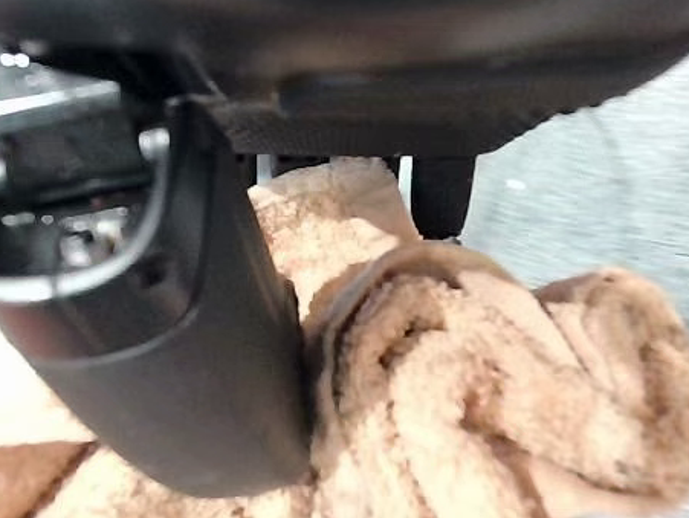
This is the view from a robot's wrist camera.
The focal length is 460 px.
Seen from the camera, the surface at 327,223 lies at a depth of 12.5 cm.
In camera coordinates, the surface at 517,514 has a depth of 7.8 cm.
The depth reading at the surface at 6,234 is 6.0 cm.
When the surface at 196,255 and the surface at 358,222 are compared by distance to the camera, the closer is the surface at 196,255.
